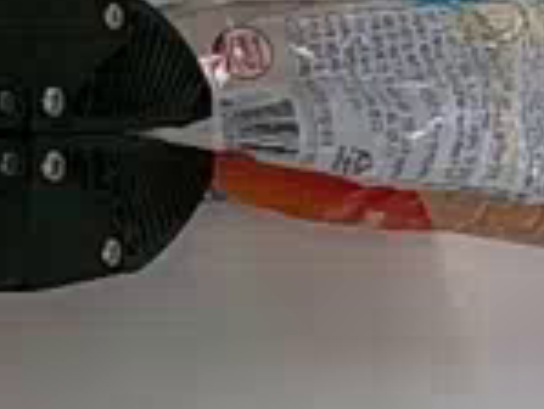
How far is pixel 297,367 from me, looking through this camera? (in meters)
0.235
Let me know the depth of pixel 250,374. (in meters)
0.229
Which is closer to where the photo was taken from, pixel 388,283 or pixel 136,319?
pixel 136,319
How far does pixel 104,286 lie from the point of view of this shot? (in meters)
0.223
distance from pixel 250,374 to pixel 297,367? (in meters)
0.014
